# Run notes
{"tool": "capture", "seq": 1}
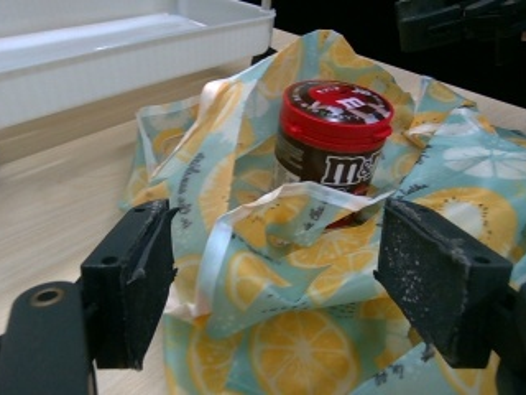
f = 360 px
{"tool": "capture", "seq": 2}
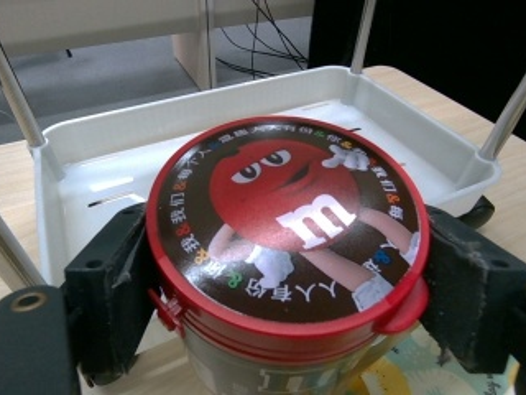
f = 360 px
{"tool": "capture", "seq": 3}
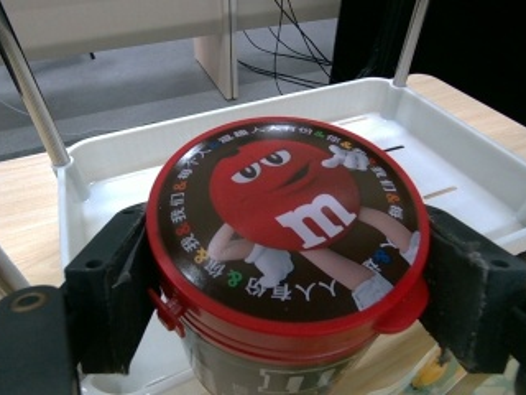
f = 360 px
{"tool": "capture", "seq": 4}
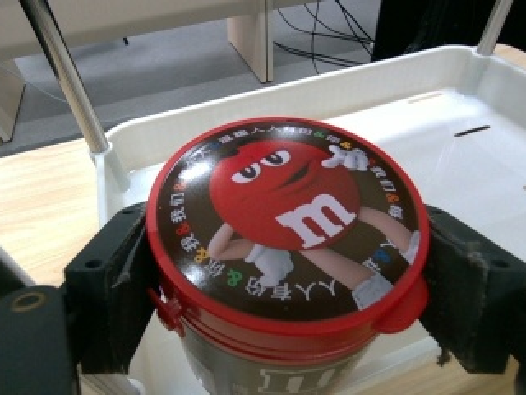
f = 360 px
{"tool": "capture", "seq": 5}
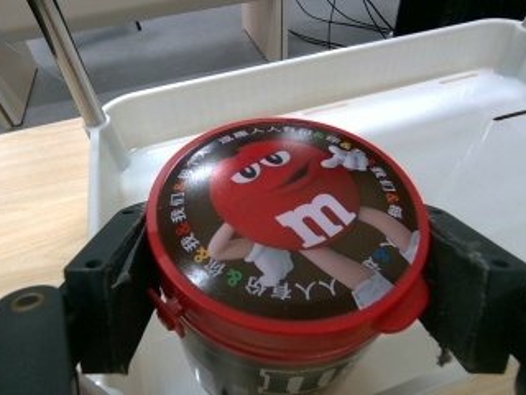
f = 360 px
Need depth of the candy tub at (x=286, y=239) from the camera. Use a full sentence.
The distance from the camera to the candy tub at (x=286, y=239) is 3.0 inches.

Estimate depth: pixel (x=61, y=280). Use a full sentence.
The distance between the lens and pixel (x=61, y=280) is 8.4 inches.

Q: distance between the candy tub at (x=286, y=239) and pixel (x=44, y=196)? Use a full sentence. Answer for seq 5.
Going straight from the candy tub at (x=286, y=239) to pixel (x=44, y=196) covers 9.9 inches.

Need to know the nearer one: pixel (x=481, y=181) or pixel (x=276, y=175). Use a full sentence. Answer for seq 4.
Of the two, pixel (x=481, y=181) and pixel (x=276, y=175), the one nearest the camera is pixel (x=276, y=175).

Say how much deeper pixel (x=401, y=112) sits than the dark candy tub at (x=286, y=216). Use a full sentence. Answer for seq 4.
Subtracting the depth of the dark candy tub at (x=286, y=216) from that of pixel (x=401, y=112) gives 9.0 inches.

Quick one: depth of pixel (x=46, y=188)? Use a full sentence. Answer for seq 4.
Pixel (x=46, y=188) has a depth from the camera of 12.0 inches.

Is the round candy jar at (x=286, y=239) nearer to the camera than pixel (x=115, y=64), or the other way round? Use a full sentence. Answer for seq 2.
Measured from the camera, the closer of pixel (x=115, y=64) and the round candy jar at (x=286, y=239) is the round candy jar at (x=286, y=239).

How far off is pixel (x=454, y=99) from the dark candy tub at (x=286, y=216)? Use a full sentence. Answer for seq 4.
Taking depth into account, the dark candy tub at (x=286, y=216) and pixel (x=454, y=99) are 11.8 inches apart.

